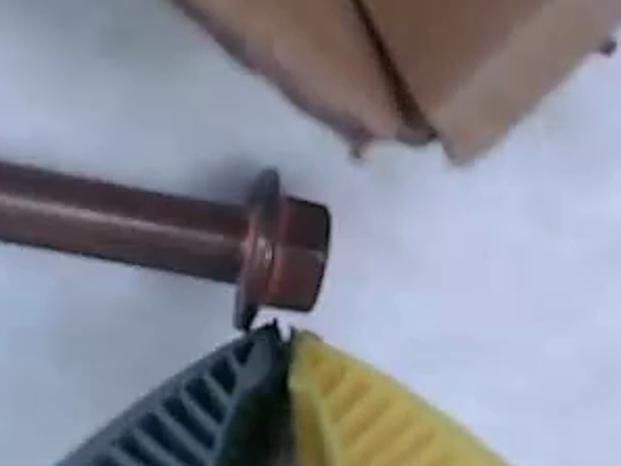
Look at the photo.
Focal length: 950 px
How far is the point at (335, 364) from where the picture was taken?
122 mm
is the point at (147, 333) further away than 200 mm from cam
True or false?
false
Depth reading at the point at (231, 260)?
121 mm
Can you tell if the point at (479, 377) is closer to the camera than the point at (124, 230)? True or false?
false
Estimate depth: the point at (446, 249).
133 mm
